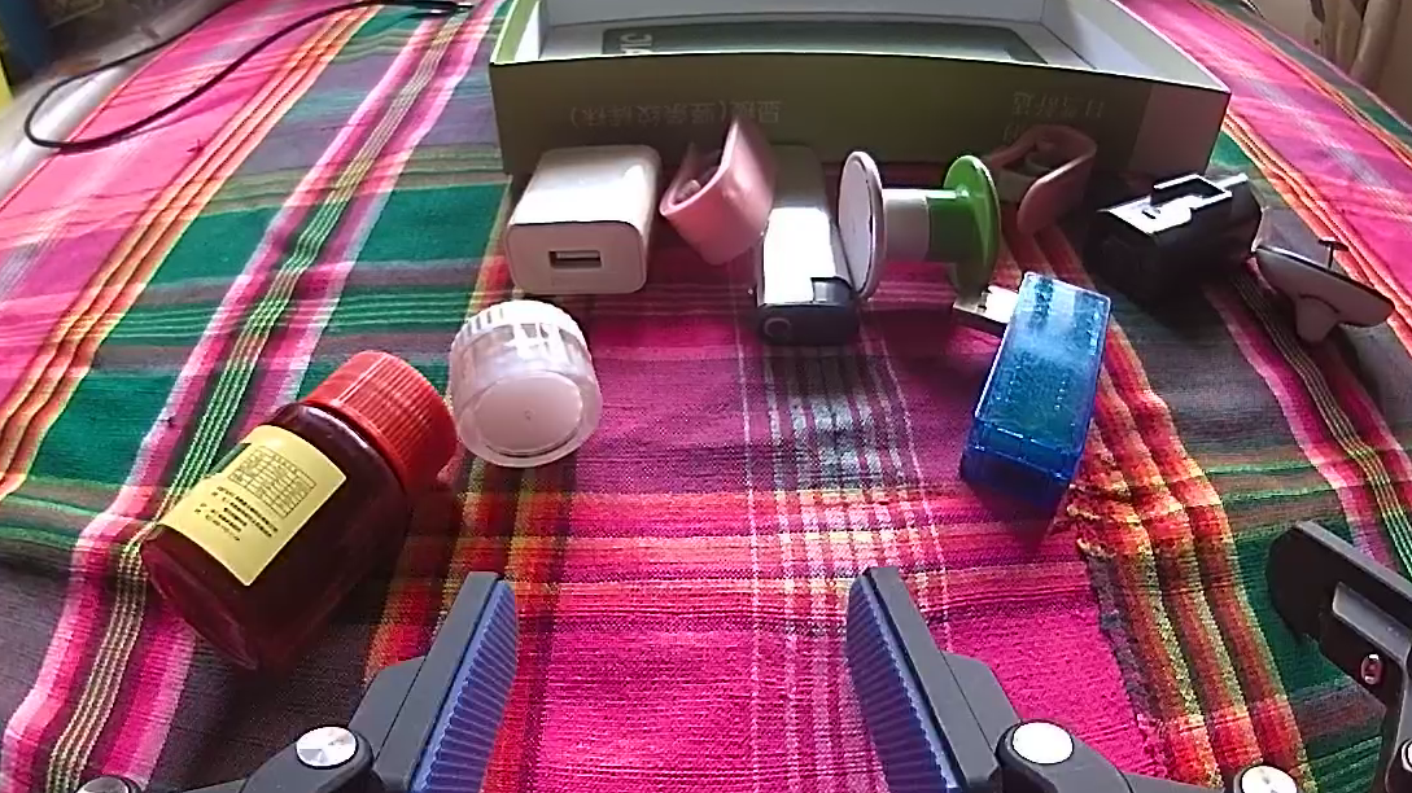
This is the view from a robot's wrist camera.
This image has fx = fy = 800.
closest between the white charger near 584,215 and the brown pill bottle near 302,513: brown pill bottle
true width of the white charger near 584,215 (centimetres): 3.3
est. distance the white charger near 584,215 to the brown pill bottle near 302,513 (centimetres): 9.5
